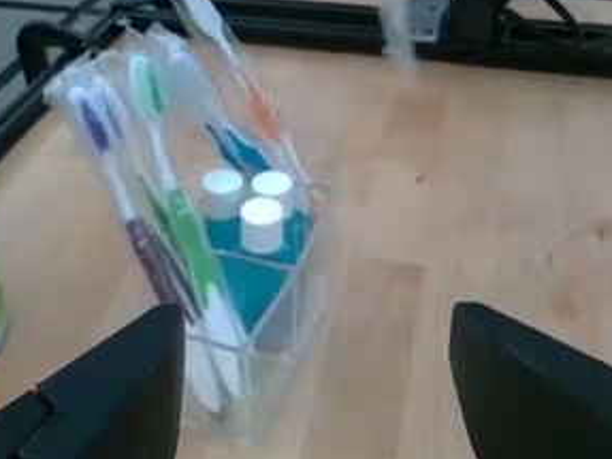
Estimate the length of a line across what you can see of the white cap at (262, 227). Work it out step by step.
True size ≈ 2.8 cm
Opposite edges: (262, 197), (262, 252)
Size in the image = 252 - 197 = 55 px
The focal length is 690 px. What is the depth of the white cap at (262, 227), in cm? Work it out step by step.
Distance = focal length * true size / size in the image = 690 * 2.8 / 55 = 35.1 cm
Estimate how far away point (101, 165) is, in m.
0.301
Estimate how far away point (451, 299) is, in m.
0.426
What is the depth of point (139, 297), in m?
0.440
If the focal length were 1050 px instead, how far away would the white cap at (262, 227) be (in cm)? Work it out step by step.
Distance = focal length * true size / size in the image = 1050 * 2.8 / 55 = 53.5 cm
